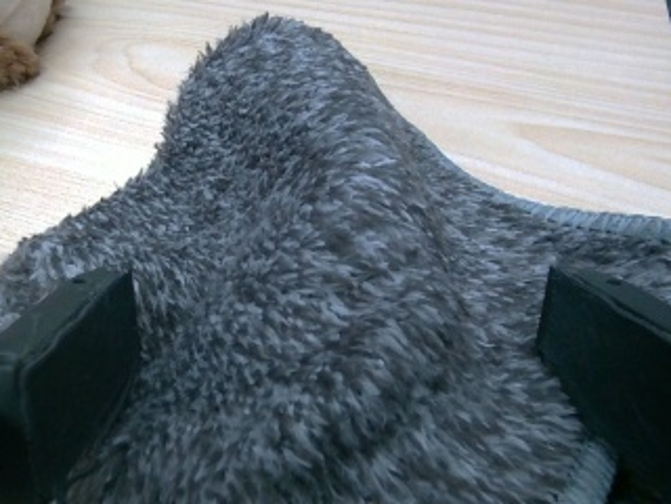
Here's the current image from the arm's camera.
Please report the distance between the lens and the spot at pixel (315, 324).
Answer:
about 67 mm
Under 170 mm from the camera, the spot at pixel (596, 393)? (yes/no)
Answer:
yes
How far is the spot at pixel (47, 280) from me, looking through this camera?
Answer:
about 83 mm
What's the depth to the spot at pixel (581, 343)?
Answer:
about 78 mm
